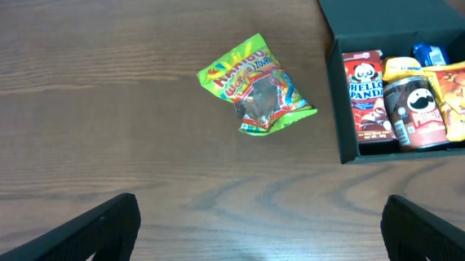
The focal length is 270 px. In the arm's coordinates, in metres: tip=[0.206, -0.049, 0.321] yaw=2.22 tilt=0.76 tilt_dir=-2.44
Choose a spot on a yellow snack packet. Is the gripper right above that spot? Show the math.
Yellow snack packet: at (450, 77)
Where the gripper would land: (265, 199)
Offset right in the picture ≈ 0.262 m
Offset up in the picture ≈ 0.169 m
Picture right, in the arm's axes = (cos(yaw), sin(yaw)) = (cos(2.22), sin(2.22)) = (-0.605, 0.797)
Picture up, in the arm's axes = (-sin(yaw), cos(yaw)) = (-0.797, -0.605)
Move = offset right × picture right + offset up × picture up = 0.262 × (-0.605, 0.797) + 0.169 × (-0.797, -0.605) = (-0.293, 0.107) m
Target = tip + move = (0.206, -0.049) + (-0.293, 0.107) = (-0.087, 0.058) m
Distance to move = √((-0.293)² + 0.107²) = 0.312 m
Lined up (within 0.02 m)? 0.312 ≥ 0.02, so no
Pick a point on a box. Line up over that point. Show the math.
Box: at (385, 13)
Where the gripper would land: (265, 199)
Offset right in the picture ≈ 0.193 m
Offset up in the picture ≈ 0.289 m
Picture right, in the arm's axes = (cos(yaw), sin(yaw)) = (cos(2.22), sin(2.22)) = (-0.605, 0.797)
Picture up, in the arm's axes = (-sin(yaw), cos(yaw)) = (-0.797, -0.605)
Move = offset right × picture right + offset up × picture up = 0.193 × (-0.605, 0.797) + 0.289 × (-0.797, -0.605) = (-0.347, -0.021) m
Target = tip + move = (0.206, -0.049) + (-0.347, -0.021) = (-0.141, -0.070) m
Distance to move = √((-0.347)² + (-0.021)²) = 0.348 m
Lined up before moving (within 0.02 m)? 0.348 ≥ 0.02, so no
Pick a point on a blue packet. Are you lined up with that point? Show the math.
Blue packet: at (431, 55)
Where the gripper would land: (265, 199)
Offset right in the picture ≈ 0.259 m
Offset up in the picture ≈ 0.217 m
Picture right, in the arm's axes = (cos(yaw), sin(yaw)) = (cos(2.22), sin(2.22)) = (-0.605, 0.797)
Picture up, in the arm's axes = (-sin(yaw), cos(yaw)) = (-0.797, -0.605)
Move = offset right × picture right + offset up × picture up = 0.259 × (-0.605, 0.797) + 0.217 × (-0.797, -0.605) = (-0.330, 0.075) m
Target = tip + move = (0.206, -0.049) + (-0.330, 0.075) = (-0.124, 0.026) m
Distance to move = √((-0.330)² + 0.075²) = 0.338 m
Lined up (within 0.02 m)? 0.338 ≥ 0.02, so no
